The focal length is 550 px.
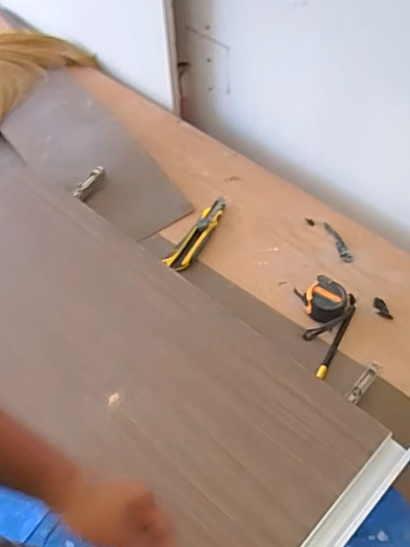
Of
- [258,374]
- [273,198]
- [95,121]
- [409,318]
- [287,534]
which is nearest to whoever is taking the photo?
[287,534]

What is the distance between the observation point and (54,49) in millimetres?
1205

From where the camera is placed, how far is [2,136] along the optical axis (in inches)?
41.85

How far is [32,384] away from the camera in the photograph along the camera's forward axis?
29.63 inches

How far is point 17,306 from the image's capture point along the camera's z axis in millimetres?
826

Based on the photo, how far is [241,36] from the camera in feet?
3.356

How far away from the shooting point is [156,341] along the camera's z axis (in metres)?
0.771

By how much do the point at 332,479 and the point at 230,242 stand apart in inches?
16.46

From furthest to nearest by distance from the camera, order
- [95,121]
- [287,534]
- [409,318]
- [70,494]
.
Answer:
[95,121] → [409,318] → [287,534] → [70,494]

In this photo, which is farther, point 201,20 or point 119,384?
point 201,20

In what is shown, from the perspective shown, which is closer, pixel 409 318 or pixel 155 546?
pixel 155 546

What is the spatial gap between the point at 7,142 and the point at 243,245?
0.494 metres

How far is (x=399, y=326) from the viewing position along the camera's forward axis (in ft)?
2.642

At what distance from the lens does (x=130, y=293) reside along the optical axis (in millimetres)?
816

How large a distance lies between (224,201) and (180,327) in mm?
274

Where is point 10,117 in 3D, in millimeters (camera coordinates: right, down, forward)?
(-364, -285, 1062)

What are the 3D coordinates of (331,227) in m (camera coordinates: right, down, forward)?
(0.211, -0.073, 0.930)

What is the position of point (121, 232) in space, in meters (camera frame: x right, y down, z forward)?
(-0.136, -0.062, 0.895)

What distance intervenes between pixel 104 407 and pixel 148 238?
0.317 m

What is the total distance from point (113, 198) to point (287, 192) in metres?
0.301

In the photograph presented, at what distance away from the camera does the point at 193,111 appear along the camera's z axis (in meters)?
1.184

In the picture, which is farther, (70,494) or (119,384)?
(119,384)

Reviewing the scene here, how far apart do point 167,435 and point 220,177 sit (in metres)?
0.499
